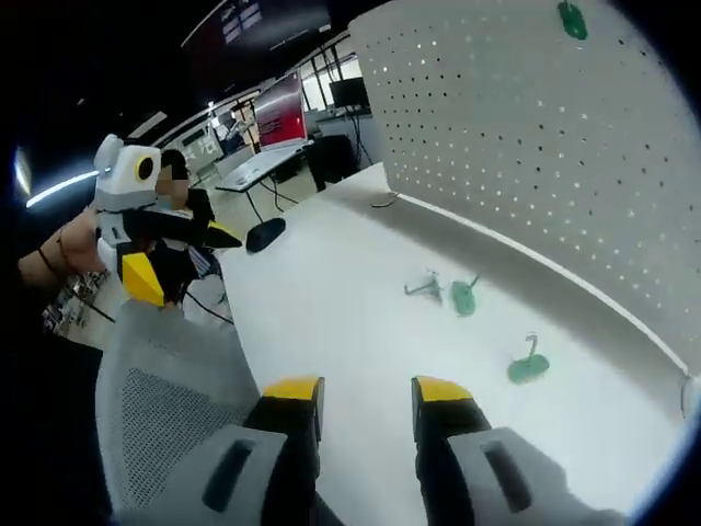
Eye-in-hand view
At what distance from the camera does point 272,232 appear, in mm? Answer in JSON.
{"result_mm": 450}
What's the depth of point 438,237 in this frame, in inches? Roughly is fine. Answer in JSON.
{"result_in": 13}
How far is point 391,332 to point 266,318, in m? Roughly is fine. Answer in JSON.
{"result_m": 0.18}
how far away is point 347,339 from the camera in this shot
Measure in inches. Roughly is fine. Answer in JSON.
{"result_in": 10}
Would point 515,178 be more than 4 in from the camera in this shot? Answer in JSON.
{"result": true}
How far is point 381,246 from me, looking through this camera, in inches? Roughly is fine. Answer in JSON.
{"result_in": 14}
